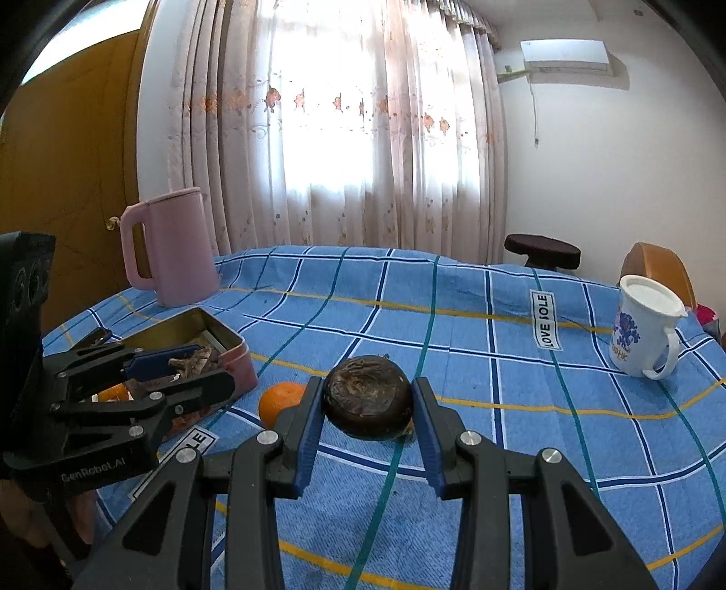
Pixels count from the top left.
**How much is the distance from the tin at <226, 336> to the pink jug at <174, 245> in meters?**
0.274

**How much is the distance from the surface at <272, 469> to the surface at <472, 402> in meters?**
0.196

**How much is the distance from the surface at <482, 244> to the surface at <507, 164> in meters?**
0.842

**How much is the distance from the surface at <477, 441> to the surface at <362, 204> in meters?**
1.426

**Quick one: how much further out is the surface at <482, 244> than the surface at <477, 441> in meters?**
1.993

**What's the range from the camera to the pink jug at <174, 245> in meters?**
0.408

